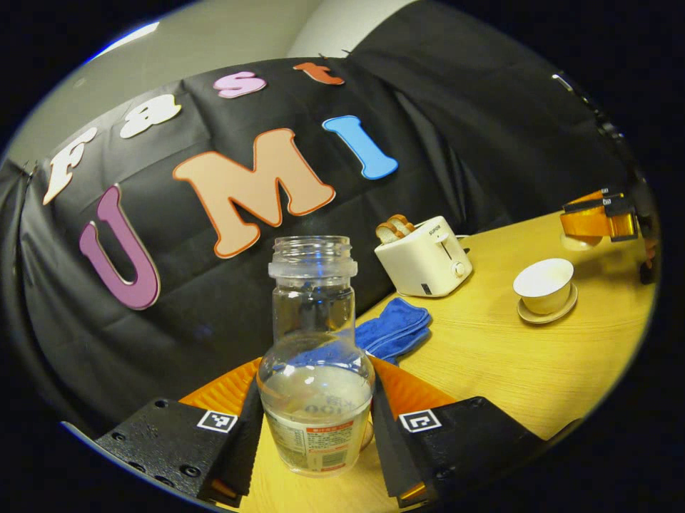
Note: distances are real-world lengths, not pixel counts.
Question: how far is it pixel (432, 298) to pixel (468, 350)
Answer: 8.8 inches

Question: In this picture, how far from the camera is pixel (130, 209)?
Answer: 15.1 inches

Question: Pixel (253, 305) to pixel (242, 187), how far?
Answer: 12.6 inches

Question: Between pixel (191, 144) and pixel (130, 209), what's the distance?
Answer: 10.2 inches

Question: Pixel (191, 144) is how far from the camera?
Answer: 17.7 inches

Question: which one is more distant pixel (242, 187) or pixel (468, 350)
Answer: pixel (242, 187)

